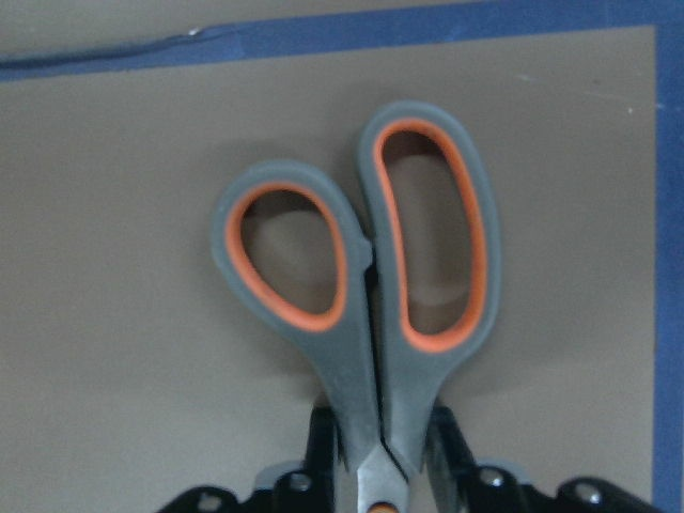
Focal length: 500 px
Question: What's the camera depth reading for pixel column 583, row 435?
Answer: 15.8 centimeters

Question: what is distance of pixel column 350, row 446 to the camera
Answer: 14.4 centimeters

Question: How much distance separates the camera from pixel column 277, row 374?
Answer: 15.3 centimeters

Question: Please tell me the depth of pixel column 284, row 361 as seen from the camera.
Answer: 15.2 centimeters

